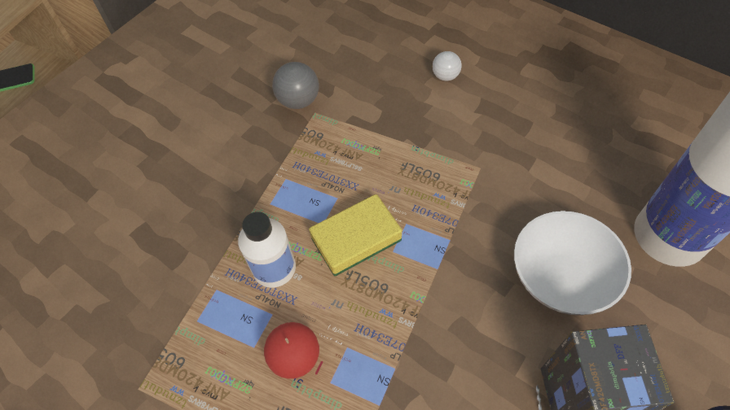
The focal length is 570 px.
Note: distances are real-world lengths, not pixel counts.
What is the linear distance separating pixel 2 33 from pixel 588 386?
1.436 m

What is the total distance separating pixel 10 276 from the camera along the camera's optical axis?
719 millimetres

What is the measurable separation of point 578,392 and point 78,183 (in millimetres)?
678

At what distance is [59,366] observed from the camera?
0.657 meters

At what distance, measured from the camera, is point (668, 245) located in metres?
0.665

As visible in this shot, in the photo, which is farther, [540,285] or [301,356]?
[540,285]

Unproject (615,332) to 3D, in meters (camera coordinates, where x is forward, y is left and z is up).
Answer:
(0.523, -0.229, -0.117)

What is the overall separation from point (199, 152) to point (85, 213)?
169mm

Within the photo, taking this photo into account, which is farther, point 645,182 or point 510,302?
point 645,182

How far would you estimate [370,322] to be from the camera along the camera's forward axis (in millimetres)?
668

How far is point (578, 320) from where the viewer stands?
0.662 m

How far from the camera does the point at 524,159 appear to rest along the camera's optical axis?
781mm

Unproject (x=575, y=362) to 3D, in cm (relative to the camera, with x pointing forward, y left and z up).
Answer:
(52.2, -19.2, -14.4)

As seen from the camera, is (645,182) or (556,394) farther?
(645,182)

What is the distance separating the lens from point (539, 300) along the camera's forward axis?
633 mm

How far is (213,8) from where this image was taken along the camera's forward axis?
96.5 cm

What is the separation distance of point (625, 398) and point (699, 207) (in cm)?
22.9
